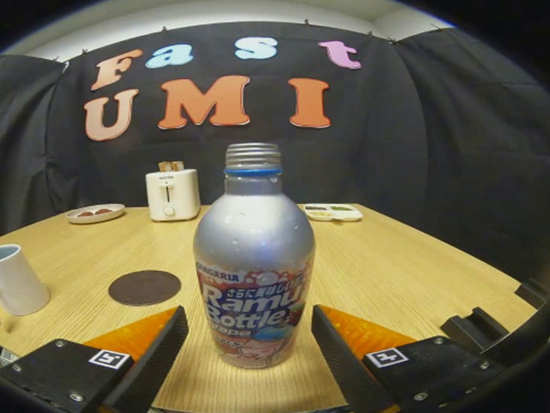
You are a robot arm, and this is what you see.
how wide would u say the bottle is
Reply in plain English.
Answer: Close to 5.9 centimetres.
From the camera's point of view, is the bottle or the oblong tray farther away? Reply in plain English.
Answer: It would be the oblong tray.
